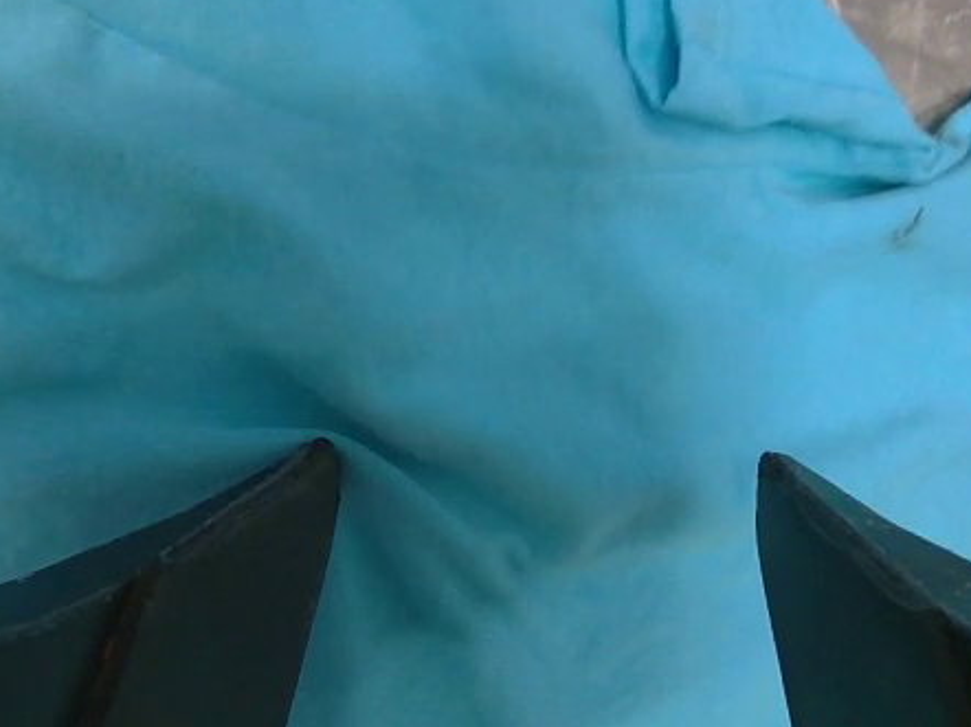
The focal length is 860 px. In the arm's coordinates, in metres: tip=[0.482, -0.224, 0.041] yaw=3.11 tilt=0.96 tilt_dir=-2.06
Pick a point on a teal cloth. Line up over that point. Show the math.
Teal cloth: at (480, 161)
Going straight down, the gripper lands at: (502, 455)
Offset right in the image ≈ -0.004 m
Offset up in the image ≈ 0.055 m
Image right, in the arm's axes = (cos(yaw), sin(yaw)) = (cos(3.11), sin(3.11)) = (-1.000, 0.032)
Image up, in the arm's axes = (-sin(yaw), cos(yaw)) = (-0.032, -1.000)
Move = offset right × image right + offset up × image up = -0.004 × (-1.000, 0.032) + 0.055 × (-0.032, -1.000) = (0.002, -0.055) m
New position = tip + move = (0.482, -0.224) + (0.002, -0.055) = (0.484, -0.279) m
Length of the move = √(0.002² + (-0.055)²) = 0.055 m
Lined up before the move (within 0.02 m)? 0.055 ≥ 0.02, so no
